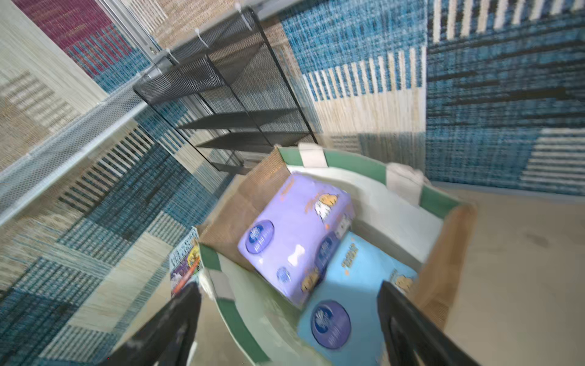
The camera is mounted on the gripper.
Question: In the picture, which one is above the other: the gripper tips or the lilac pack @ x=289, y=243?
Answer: The lilac pack @ x=289, y=243 appears above the gripper tips in the picture.

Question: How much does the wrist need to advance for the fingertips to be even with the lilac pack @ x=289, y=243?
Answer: Something like 13.0 centimeters.

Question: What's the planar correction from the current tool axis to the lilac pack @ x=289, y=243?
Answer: Move 0.1 centimeters to the left and 8.7 centimeters down.

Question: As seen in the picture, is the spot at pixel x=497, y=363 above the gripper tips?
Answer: No.

